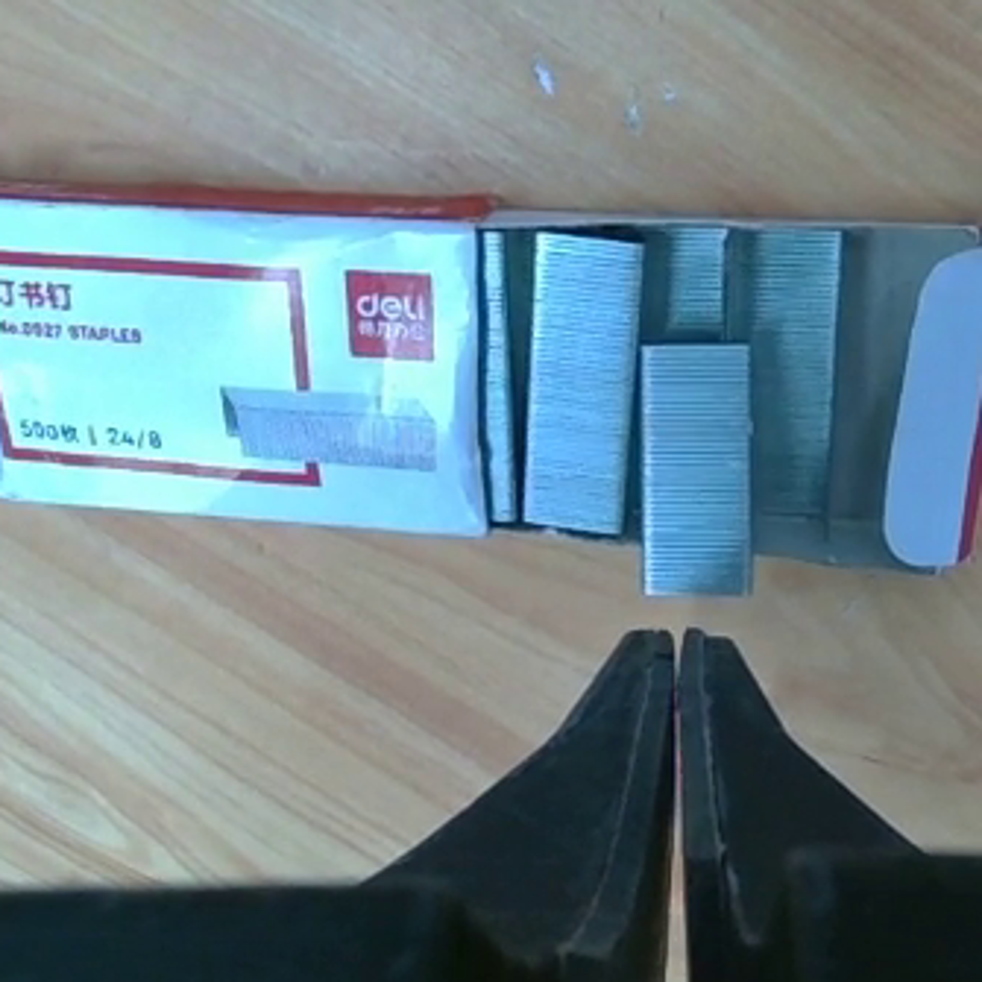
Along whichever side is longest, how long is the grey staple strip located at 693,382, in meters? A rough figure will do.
0.03 m

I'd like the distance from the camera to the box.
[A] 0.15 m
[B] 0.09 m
A

